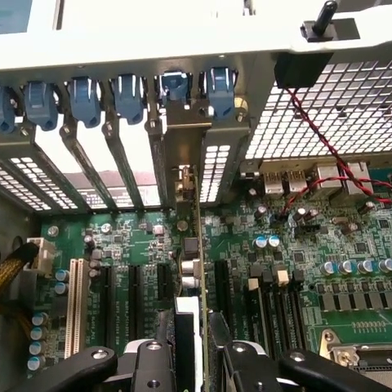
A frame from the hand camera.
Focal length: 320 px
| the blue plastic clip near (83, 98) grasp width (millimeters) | 13 |
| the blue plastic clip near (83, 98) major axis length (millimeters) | 22 |
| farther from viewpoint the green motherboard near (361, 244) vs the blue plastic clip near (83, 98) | green motherboard |
